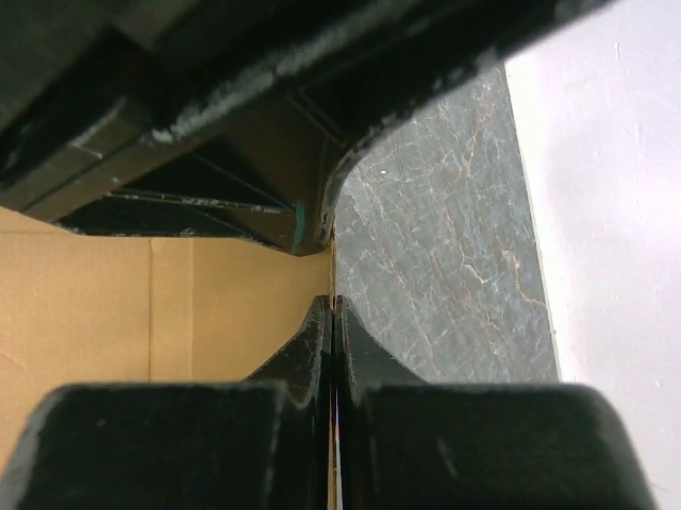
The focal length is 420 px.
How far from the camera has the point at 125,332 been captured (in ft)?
0.81

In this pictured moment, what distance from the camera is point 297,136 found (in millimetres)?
76

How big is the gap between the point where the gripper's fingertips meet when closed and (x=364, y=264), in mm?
219

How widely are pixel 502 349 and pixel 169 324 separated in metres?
0.36

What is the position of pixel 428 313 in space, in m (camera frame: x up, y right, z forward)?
(-0.057, 0.088, 0.407)

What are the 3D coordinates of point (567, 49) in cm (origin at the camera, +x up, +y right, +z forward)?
(22.6, 25.1, 45.1)

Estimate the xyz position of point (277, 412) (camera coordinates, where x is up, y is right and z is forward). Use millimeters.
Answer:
(-14, -5, 37)

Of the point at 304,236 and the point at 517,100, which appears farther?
the point at 517,100

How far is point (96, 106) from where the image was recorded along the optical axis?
5.1 centimetres

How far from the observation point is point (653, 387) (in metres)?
0.47

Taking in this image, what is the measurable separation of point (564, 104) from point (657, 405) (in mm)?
362

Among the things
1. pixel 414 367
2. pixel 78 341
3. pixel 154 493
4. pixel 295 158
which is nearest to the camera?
pixel 154 493

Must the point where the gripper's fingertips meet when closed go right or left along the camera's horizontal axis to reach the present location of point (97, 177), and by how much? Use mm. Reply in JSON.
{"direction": "left", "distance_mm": 35}

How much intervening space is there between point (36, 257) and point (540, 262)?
50.2 centimetres

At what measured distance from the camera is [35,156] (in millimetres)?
62

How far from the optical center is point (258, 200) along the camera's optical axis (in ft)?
0.33

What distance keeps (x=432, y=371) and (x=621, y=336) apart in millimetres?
254

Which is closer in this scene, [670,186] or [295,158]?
[295,158]

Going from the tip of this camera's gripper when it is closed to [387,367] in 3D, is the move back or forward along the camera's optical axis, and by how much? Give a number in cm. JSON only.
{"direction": "back", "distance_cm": 6.4}

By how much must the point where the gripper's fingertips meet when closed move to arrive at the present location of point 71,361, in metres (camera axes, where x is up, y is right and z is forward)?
(-0.042, -0.149, 0.084)

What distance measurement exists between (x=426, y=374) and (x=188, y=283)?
0.25 meters

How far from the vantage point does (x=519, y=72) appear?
0.49 meters

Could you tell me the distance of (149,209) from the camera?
3.93 inches

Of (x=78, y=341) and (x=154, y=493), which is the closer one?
(x=154, y=493)

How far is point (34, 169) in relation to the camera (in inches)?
2.46

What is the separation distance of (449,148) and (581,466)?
1.402ft

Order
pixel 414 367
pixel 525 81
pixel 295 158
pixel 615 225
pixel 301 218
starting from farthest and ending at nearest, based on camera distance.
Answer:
pixel 525 81 → pixel 615 225 → pixel 414 367 → pixel 301 218 → pixel 295 158
